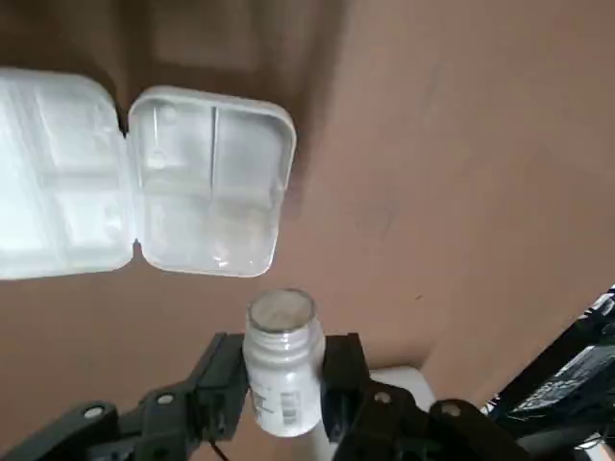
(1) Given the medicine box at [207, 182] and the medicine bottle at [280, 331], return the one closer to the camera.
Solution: The medicine bottle.
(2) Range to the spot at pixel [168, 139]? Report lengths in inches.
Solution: It's 6.9 in away.
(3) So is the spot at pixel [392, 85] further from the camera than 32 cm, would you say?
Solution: no
